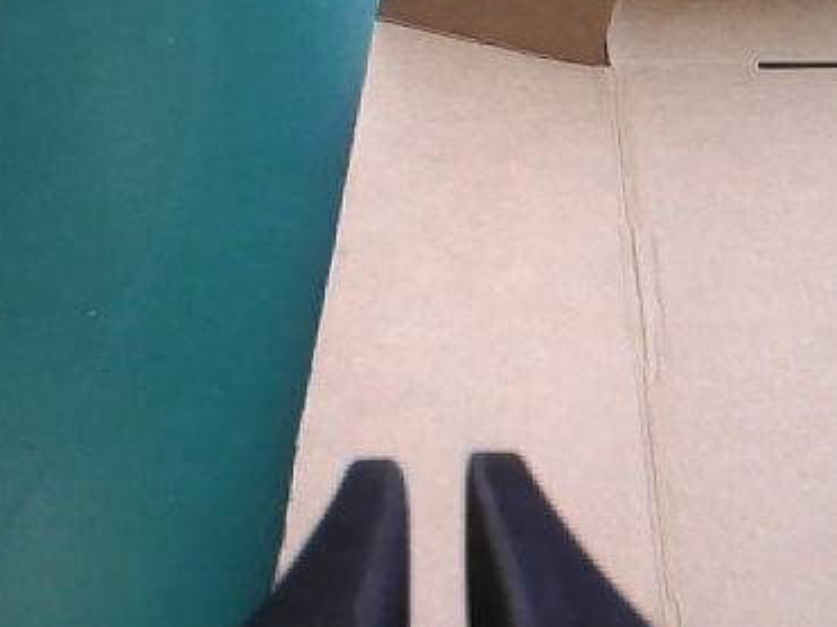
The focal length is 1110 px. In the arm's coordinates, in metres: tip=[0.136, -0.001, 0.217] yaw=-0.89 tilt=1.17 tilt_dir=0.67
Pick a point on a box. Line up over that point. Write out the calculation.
Box: pixel (763, 233)
Going straight down, the gripper lands: below the image
Error right in the image ~ 0.120 m
Error up in the image ~ 0.210 m
Image right, in the arm's axes = (cos(yaw), sin(yaw)) = (cos(-0.89), sin(-0.89)) = (0.629, -0.777)
Image up, in the arm's axes = (-sin(yaw), cos(yaw)) = (0.777, 0.629)
Move = error right * image right + error up * image up = 0.120 * (0.629, -0.777) + 0.210 * (0.777, 0.629) = (0.239, 0.039) m
New position = tip + move = (0.136, -0.001) + (0.239, 0.039) = (0.375, 0.038) m
Length of the move = sqrt(0.239**2 + 0.039**2) = 0.242 m
Lined up to begin with (within 0.02 m)? 0.242 >= 0.02, so no
